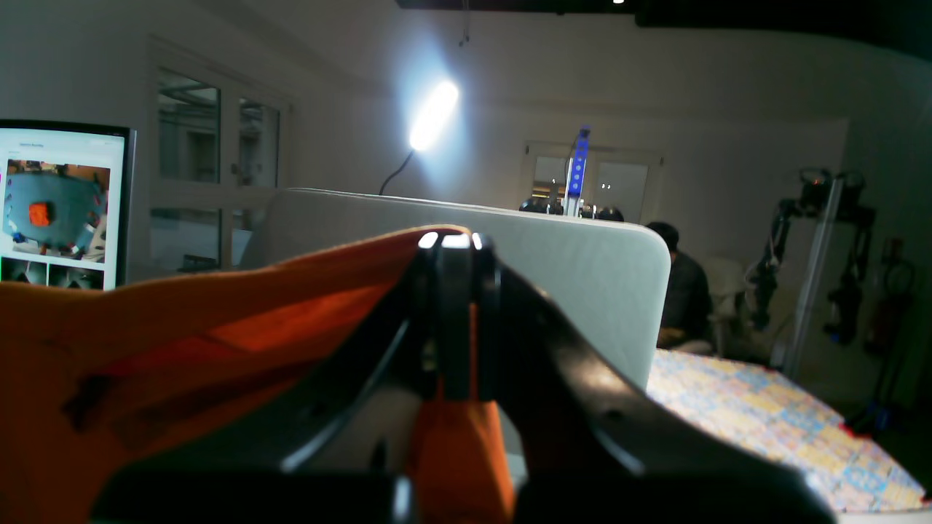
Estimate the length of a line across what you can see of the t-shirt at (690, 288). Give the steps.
Actual size ≈ 44.3 cm
Edges: (683, 330), (696, 262)
Size in pixels = √((696 - 683)² + (330 - 262)²) = 69 px
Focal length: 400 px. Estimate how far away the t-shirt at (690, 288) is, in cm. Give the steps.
Depth = focal length · actual size / size in pixels = 400 · 44.3 / 69 = 256.8 cm
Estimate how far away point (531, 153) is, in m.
3.471
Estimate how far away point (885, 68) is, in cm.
274.1
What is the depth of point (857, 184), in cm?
136.3
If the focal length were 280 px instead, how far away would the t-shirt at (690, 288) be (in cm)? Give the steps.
Depth = focal length · actual size / size in pixels = 280 · 44.3 / 69 = 179.8 cm
